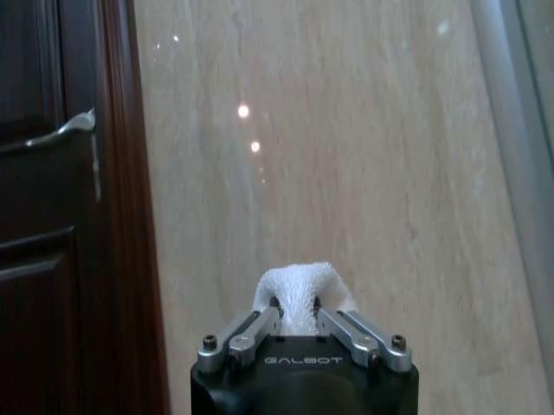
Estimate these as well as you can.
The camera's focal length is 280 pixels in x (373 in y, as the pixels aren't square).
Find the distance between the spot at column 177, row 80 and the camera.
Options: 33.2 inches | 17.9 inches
17.9 inches
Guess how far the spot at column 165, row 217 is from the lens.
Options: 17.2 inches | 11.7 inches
17.2 inches
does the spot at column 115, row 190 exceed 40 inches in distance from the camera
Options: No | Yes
No
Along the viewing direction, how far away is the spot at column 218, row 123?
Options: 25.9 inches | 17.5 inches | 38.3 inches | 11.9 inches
17.5 inches
